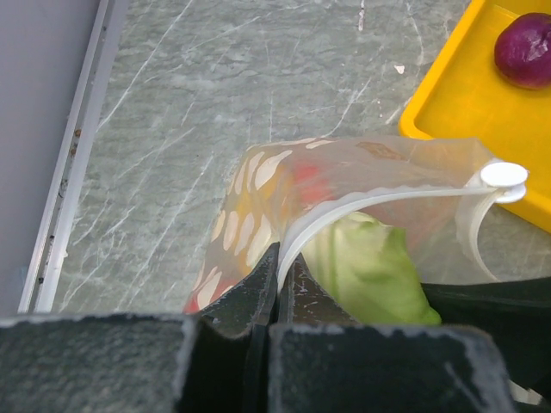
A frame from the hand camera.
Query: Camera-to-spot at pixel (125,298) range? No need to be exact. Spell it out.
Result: thirty-six centimetres
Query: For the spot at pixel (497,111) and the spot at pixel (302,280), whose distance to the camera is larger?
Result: the spot at pixel (497,111)
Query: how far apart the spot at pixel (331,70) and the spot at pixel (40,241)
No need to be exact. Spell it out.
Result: thirty-six centimetres
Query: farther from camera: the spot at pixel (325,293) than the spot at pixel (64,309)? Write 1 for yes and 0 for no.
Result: 0
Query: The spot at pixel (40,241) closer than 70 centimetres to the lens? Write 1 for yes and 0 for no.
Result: 1
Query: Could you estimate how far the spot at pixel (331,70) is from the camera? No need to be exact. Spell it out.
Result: forty-one centimetres
